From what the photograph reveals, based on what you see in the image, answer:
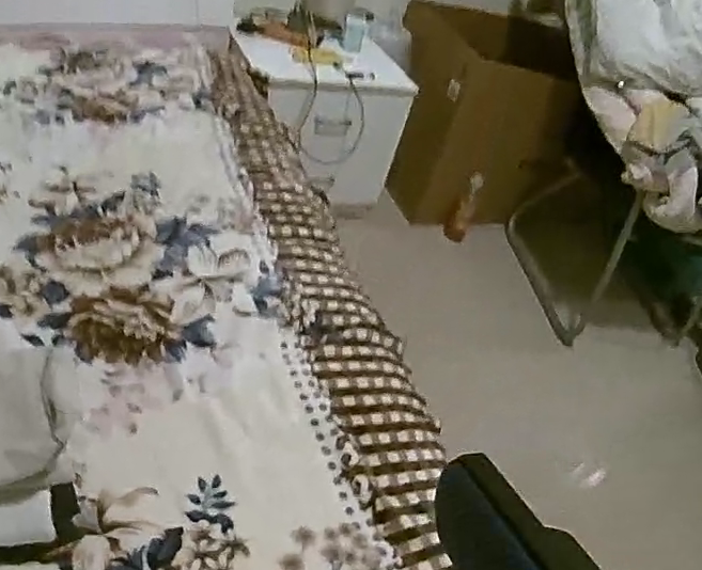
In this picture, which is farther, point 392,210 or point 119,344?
point 392,210

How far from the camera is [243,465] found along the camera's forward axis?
705mm

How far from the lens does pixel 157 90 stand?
4.162 feet

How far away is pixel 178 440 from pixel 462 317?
120.6 cm

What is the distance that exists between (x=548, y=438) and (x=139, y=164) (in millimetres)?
1177

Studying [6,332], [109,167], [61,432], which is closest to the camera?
[61,432]

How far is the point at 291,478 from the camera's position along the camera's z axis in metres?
0.71

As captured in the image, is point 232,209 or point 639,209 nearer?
point 232,209

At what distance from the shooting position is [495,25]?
2.08 m

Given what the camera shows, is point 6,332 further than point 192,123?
No

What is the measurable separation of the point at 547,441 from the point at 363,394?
3.033 ft

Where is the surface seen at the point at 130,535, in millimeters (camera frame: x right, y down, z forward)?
(-212, 259, 605)

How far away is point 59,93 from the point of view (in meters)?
1.17

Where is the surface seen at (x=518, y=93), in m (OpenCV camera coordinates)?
(0.496, -0.521, 1.759)

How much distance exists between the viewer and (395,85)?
1.67 m

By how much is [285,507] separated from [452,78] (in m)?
1.40

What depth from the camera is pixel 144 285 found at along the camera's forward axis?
863 millimetres

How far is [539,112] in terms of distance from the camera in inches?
72.07

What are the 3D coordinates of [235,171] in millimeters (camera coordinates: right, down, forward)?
(-198, -199, 1120)

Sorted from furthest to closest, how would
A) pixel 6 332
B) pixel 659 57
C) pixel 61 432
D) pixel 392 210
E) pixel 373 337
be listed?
1. pixel 392 210
2. pixel 659 57
3. pixel 373 337
4. pixel 6 332
5. pixel 61 432

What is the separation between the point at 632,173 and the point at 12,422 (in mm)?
1455

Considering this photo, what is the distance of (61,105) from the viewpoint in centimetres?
113.7

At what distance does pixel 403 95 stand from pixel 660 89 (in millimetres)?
696
